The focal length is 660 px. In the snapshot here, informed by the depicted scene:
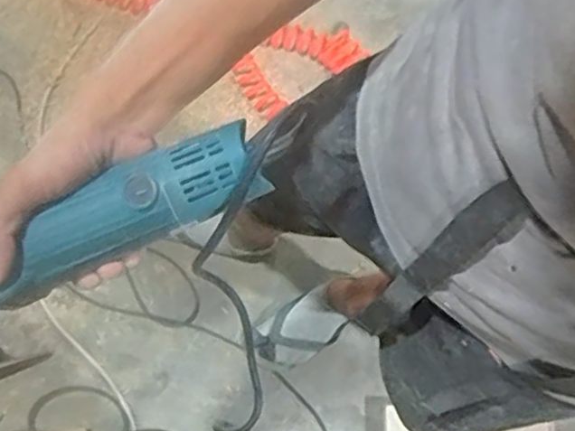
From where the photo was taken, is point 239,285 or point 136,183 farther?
point 239,285

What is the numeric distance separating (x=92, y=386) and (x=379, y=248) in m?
0.921

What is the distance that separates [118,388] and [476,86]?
1.069 meters

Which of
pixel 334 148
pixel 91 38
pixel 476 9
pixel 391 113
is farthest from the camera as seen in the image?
pixel 91 38

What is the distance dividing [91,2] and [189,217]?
1.241 metres

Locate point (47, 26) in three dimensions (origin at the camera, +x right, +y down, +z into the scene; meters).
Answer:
(-0.548, -0.433, 1.455)

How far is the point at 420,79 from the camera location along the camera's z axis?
0.463 metres

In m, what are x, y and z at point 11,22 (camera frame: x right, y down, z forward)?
(-0.629, -0.442, 1.441)

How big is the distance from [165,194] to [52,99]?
1.143m

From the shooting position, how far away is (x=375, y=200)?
21.04 inches

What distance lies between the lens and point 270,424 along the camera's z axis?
4.274 feet

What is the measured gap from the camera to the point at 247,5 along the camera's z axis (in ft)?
1.353

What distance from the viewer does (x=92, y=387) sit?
1285 millimetres

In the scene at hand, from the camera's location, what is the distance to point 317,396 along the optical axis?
4.431ft

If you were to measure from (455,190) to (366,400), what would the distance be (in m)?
1.038

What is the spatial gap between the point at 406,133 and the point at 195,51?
0.157m

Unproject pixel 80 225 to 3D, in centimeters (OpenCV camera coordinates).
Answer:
(-13.1, 0.7, 41.1)

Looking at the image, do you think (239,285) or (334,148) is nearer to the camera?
(334,148)

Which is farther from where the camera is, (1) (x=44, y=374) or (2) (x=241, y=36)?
(1) (x=44, y=374)

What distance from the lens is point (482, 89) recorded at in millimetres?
391

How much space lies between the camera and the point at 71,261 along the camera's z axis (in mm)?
417

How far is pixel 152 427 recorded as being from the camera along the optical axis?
128.1 centimetres

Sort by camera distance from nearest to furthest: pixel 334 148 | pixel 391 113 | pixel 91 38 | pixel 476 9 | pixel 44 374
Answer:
pixel 476 9 < pixel 391 113 < pixel 334 148 < pixel 44 374 < pixel 91 38
